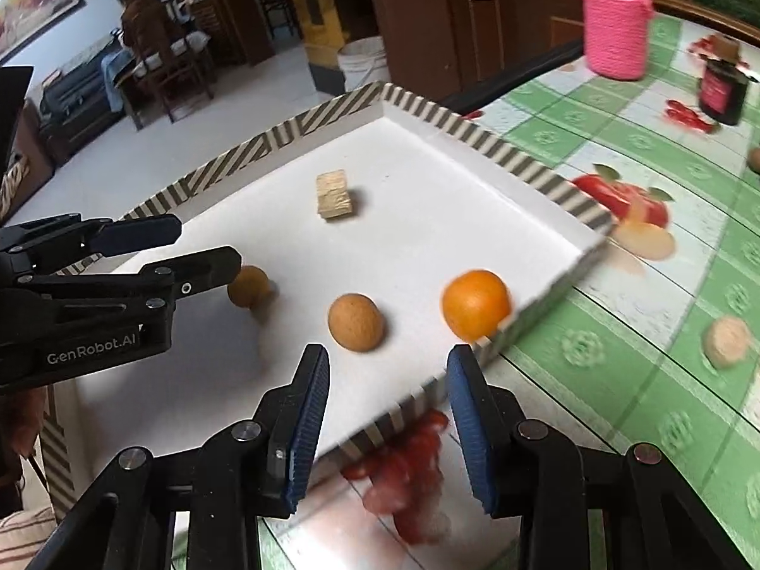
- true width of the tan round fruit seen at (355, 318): 0.03 meters
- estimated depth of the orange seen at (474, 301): 0.17 meters
